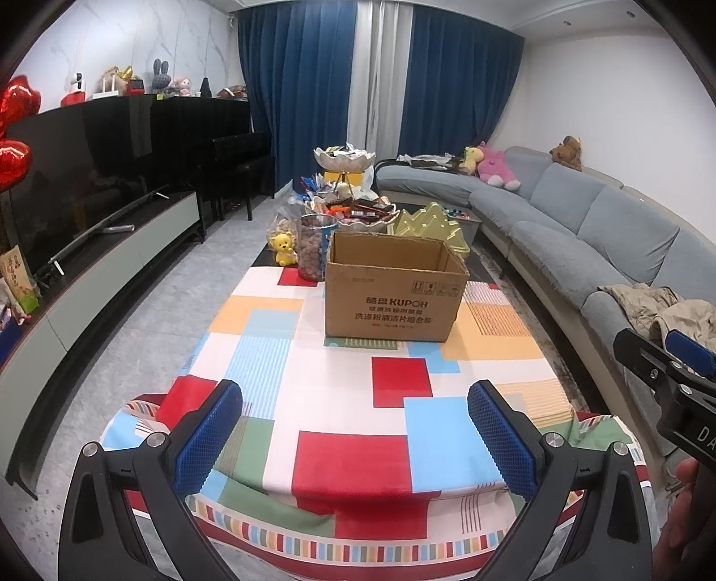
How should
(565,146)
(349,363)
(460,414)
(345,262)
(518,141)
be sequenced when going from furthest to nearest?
(518,141), (565,146), (345,262), (349,363), (460,414)

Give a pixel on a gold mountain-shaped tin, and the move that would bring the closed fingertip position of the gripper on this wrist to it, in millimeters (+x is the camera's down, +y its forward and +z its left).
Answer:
[429, 223], offset (-225, 486, -177)

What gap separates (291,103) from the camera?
216.6 cm

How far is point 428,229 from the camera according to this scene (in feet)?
2.03

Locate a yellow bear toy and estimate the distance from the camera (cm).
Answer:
[284,248], 67.9 cm

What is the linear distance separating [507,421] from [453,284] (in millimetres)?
373

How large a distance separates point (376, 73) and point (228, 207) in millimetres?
1971

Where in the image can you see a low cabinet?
(112, 272)

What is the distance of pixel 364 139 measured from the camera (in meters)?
2.40

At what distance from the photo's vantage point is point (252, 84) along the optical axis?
2.00 meters

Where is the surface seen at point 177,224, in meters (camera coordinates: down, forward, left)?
(-0.484, 1.369, 1.076)

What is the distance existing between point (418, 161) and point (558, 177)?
1199mm

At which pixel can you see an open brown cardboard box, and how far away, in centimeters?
(394, 290), 43.5 centimeters

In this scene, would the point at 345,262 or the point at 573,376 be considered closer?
the point at 345,262

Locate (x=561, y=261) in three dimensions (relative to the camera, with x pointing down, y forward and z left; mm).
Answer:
(-184, 935, -891)

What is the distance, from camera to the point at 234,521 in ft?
0.74

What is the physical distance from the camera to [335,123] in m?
2.29

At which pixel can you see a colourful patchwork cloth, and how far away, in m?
[340, 402], 0.391 m

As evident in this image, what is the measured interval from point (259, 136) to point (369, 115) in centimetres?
108.5

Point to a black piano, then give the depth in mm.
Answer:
(209, 119), 1609 mm

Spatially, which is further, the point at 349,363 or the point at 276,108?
the point at 276,108

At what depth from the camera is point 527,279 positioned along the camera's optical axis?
4.108 ft

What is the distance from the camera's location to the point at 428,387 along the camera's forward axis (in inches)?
16.61
